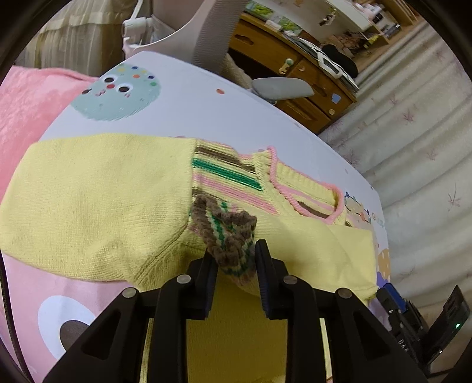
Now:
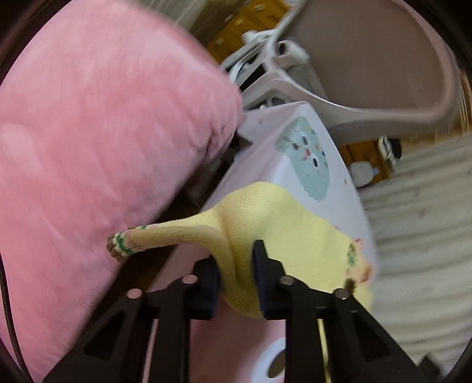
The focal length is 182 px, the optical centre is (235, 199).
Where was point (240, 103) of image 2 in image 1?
hidden
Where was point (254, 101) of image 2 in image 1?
hidden
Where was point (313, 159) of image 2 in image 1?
[121, 88]
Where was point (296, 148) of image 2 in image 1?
[87, 91]
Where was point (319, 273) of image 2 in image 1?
[88, 197]
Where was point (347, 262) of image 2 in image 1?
[197, 176]
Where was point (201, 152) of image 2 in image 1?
hidden
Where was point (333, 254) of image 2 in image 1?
[135, 168]
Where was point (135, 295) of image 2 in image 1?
on the gripper
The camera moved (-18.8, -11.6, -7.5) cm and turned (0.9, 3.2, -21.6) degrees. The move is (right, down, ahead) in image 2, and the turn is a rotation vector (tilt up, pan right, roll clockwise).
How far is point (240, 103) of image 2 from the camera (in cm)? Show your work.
Match in image 1: hidden, so can't triangulate
Estimated depth: about 33.7 cm
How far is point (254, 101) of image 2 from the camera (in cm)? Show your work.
Match in image 1: hidden, so can't triangulate
Estimated depth: about 38.4 cm
